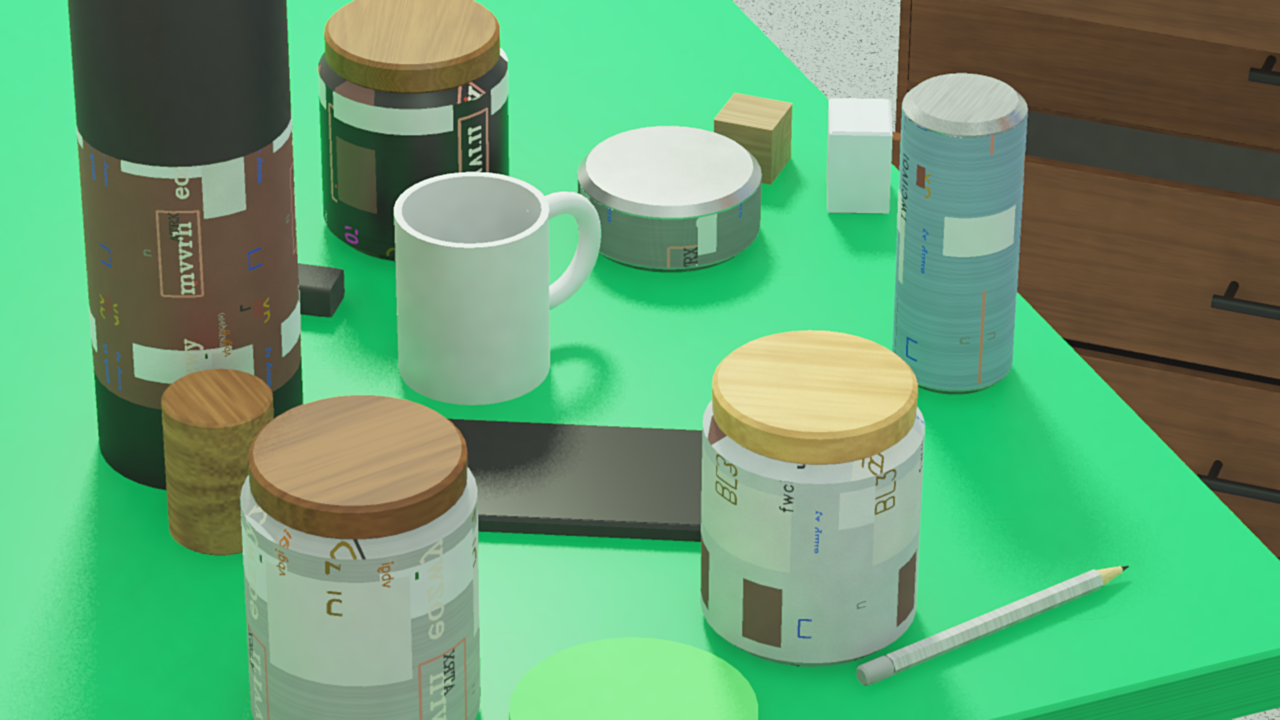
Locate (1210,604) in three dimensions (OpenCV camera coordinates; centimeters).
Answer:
(23.0, 9.9, 171.6)

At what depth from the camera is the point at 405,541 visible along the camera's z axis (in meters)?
1.565

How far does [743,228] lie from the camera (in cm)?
194.8

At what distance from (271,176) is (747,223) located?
0.297 m

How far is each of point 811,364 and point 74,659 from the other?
0.313 metres

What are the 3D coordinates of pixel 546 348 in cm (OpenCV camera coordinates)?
(-4.1, -0.5, 185.9)

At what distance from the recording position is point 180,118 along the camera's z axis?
5.554 feet

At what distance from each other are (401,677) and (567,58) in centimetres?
60.5

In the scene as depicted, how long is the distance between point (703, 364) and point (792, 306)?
0.065 m

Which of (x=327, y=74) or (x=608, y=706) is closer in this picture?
(x=608, y=706)

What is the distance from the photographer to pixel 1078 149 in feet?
11.948

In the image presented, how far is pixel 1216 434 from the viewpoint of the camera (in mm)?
3399

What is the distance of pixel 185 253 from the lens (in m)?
1.724

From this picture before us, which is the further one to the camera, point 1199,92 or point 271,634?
point 1199,92

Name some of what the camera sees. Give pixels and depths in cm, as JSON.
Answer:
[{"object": "cube", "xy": [759, 130], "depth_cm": 200.5}, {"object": "can", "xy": [959, 231], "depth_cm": 180.8}]

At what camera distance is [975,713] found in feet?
5.417

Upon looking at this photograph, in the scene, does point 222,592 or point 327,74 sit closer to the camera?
point 222,592

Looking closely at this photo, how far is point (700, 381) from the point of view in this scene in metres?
1.863
